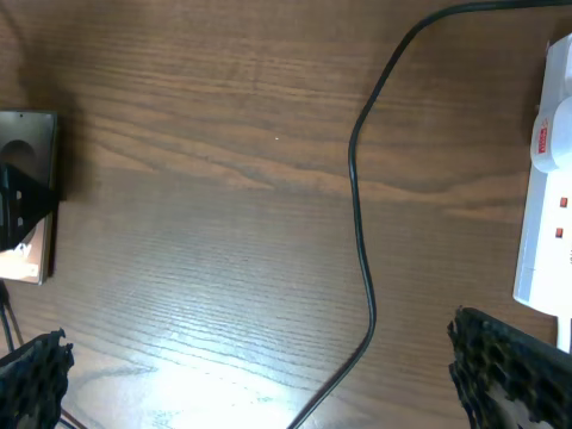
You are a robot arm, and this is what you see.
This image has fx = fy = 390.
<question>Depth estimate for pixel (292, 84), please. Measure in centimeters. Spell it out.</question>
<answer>thirty-three centimetres</answer>
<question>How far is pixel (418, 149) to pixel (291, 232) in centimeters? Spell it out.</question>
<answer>twelve centimetres</answer>
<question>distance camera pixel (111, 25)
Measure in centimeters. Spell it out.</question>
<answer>thirty-four centimetres</answer>
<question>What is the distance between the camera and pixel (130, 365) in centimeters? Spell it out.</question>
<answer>thirty-five centimetres</answer>
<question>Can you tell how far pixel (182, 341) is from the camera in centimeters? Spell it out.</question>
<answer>thirty-four centimetres</answer>
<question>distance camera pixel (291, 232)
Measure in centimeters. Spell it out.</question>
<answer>thirty-four centimetres</answer>
